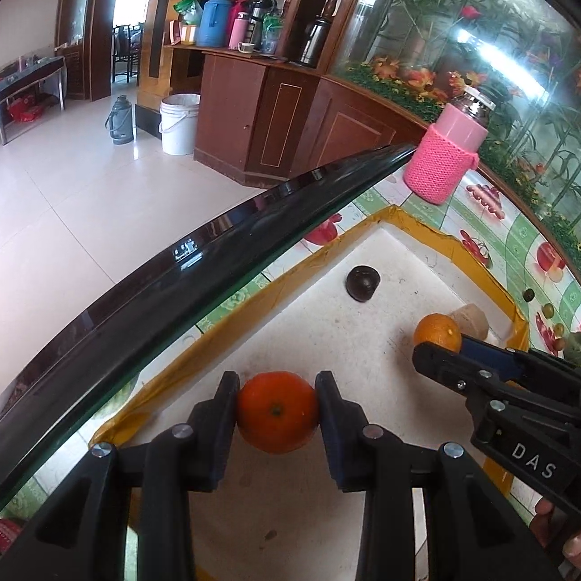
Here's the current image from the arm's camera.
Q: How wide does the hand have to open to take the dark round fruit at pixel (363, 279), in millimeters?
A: 22
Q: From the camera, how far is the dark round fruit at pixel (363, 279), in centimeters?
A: 18.3
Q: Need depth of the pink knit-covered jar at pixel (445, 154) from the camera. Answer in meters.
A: 0.259
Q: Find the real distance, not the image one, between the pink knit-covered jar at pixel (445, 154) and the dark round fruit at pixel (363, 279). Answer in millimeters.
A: 245
